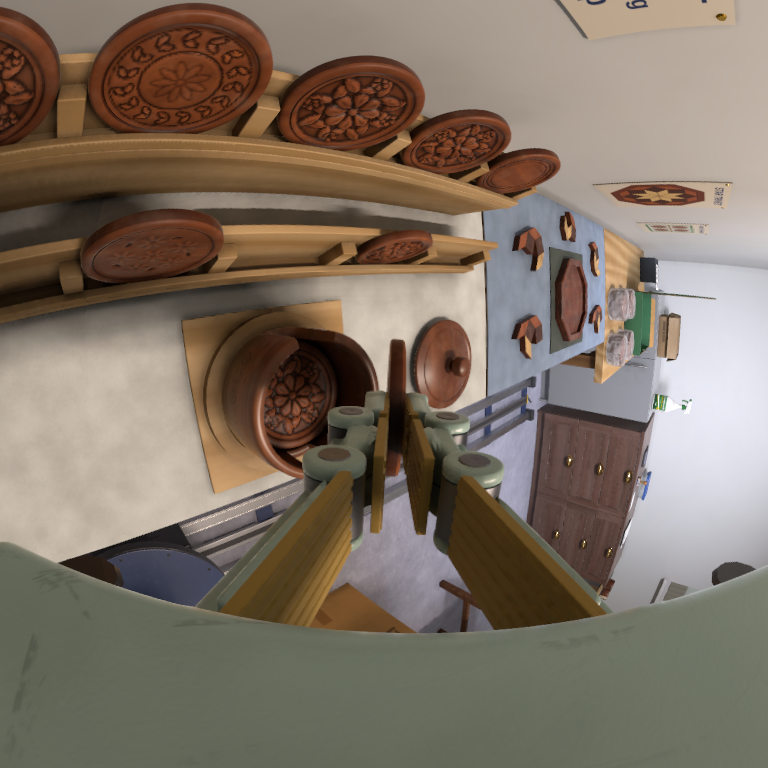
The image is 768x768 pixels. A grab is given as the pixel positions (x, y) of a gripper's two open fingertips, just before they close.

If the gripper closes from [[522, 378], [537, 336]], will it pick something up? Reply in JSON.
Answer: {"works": false, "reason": "slips"}

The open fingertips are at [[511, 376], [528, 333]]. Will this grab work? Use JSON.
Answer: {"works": false, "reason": "finger_hits_object"}

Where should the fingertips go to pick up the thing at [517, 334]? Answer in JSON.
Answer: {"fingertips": [[524, 362], [527, 310]]}

